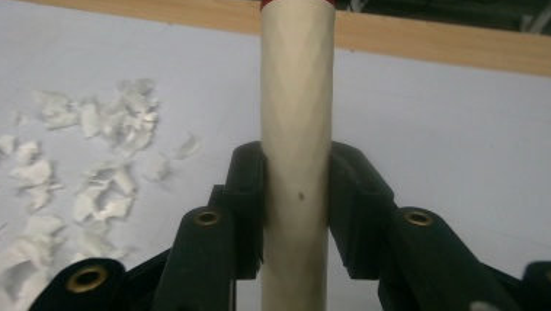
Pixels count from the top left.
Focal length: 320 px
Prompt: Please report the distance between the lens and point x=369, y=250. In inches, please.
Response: 3.1 inches.

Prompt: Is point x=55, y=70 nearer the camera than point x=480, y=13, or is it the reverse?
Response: Point x=55, y=70.

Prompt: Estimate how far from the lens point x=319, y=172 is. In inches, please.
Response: 3.7 inches.

